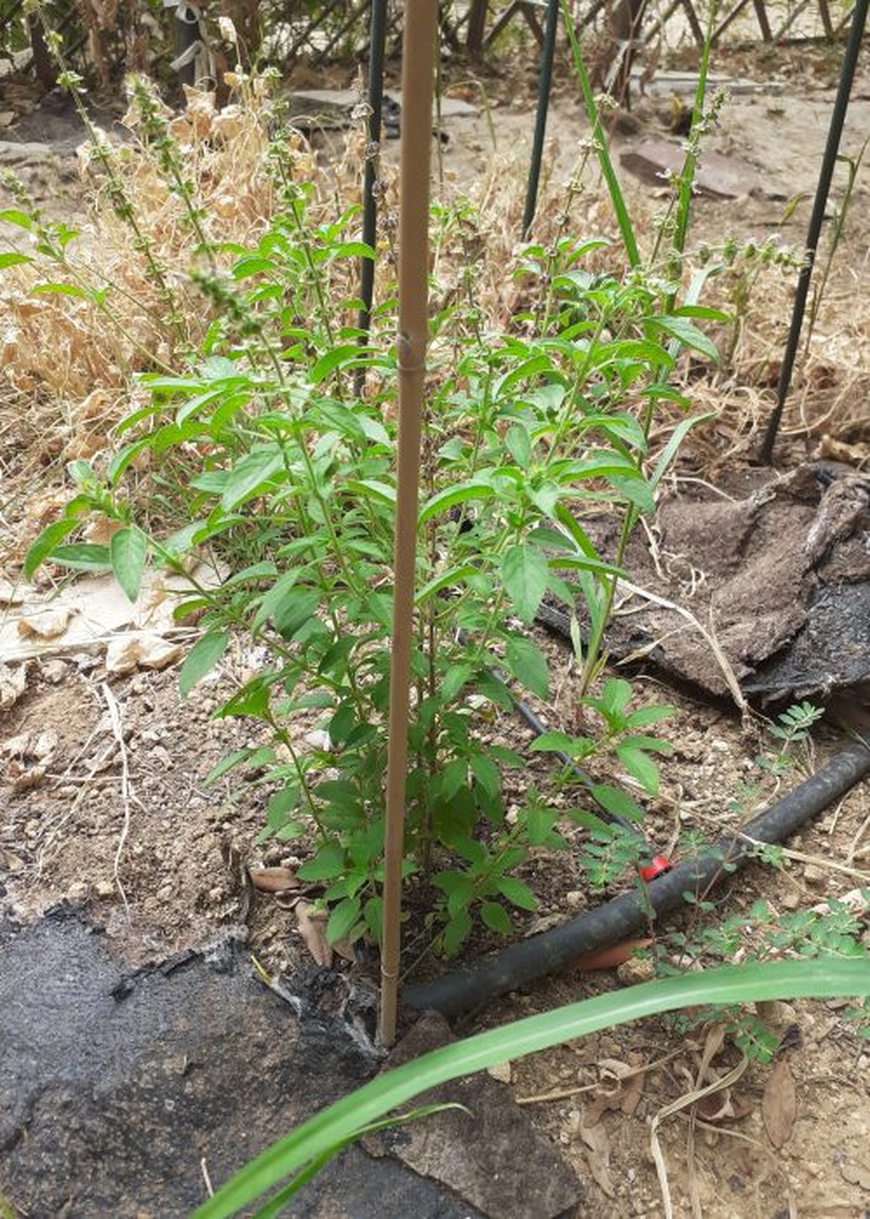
Q: What's the physical length of the rock at (707, 175)?
A: Approximately 0.24 metres.
Q: closer to camera: the rock at (707, 175) or the long green leaf at (691, 148)?
A: The long green leaf.
Q: How wide does the weed at (333, 528) measure?
A: Approximately 0.45 metres.
Q: Find the real distance, not the image one, between the weed at (333, 528) and the rock at (707, 175).
A: Approximately 1.87 metres.
